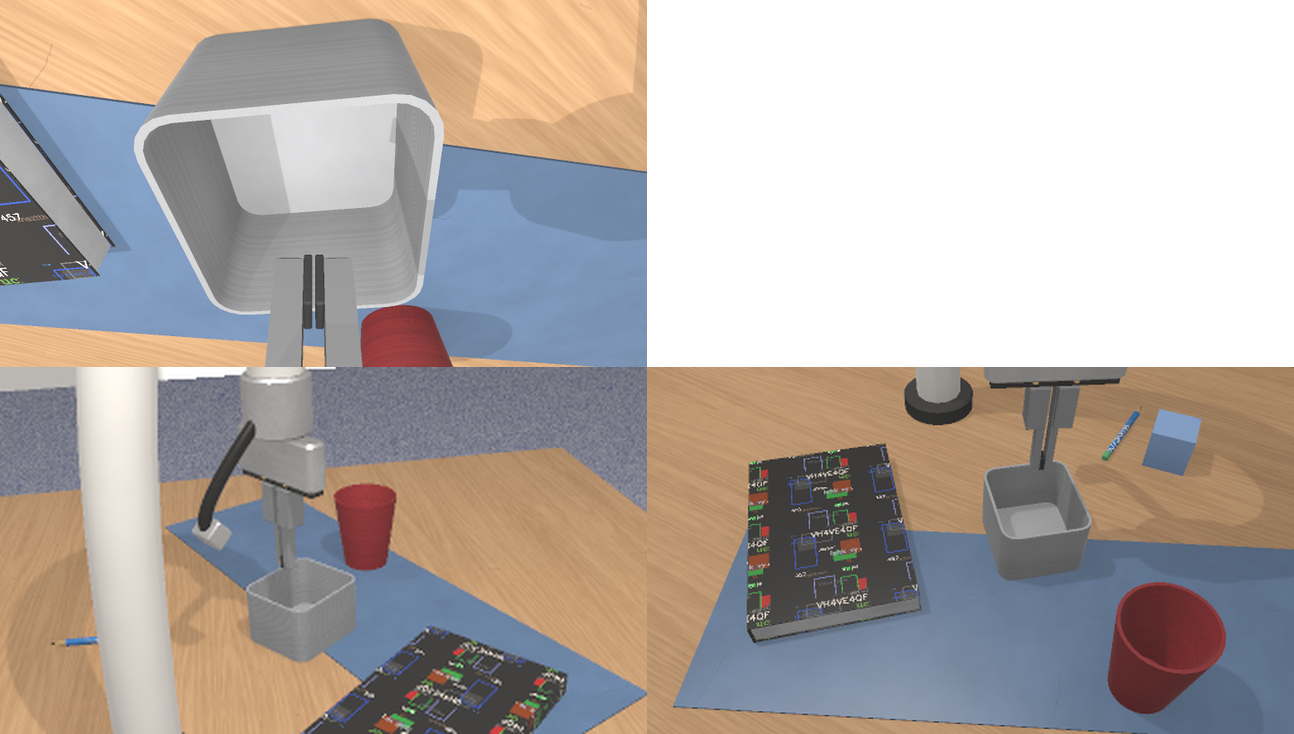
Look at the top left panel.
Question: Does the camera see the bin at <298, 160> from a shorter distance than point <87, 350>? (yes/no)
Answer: Yes

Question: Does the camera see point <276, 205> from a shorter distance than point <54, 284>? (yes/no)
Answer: Yes

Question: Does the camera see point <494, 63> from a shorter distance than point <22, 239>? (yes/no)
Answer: Yes

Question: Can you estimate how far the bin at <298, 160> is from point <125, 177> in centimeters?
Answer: 9.1 cm

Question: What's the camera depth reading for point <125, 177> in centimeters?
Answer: 19.0 cm

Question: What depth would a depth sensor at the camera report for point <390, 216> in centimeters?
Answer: 19.0 cm

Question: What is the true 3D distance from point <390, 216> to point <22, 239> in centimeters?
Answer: 18.7 cm

